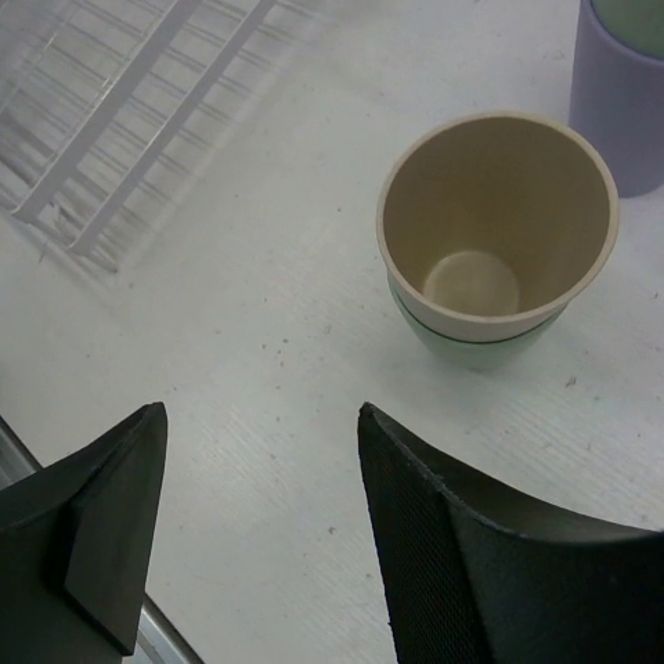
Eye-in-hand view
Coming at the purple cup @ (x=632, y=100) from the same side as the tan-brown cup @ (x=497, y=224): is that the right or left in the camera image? left
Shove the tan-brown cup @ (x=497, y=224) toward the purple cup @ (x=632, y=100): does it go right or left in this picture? right
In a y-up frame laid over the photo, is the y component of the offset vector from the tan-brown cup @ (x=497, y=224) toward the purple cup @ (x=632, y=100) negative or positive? positive
